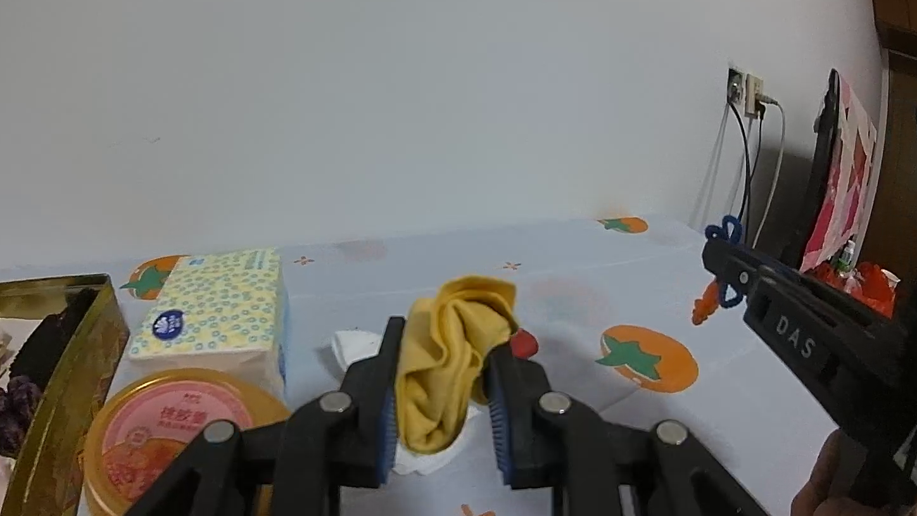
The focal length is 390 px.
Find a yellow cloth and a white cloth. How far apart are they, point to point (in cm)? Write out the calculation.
Yellow cloth: pixel (451, 332), depth ≈ 10.0 cm
White cloth: pixel (353, 346), depth ≈ 22.6 cm
Offset in the image plane ≈ 7.2 cm
Depth offset = 22.6 - 10.0 = 12.6 cm
Total distance = √(offset in the image plane² + depth offset²) = √(7.2² + 12.6²) = 14.5 cm
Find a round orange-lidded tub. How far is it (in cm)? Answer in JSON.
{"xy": [141, 429], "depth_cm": 11.1}
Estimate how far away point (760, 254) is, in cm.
14.6
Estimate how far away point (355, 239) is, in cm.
44.0
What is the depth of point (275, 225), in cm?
40.0
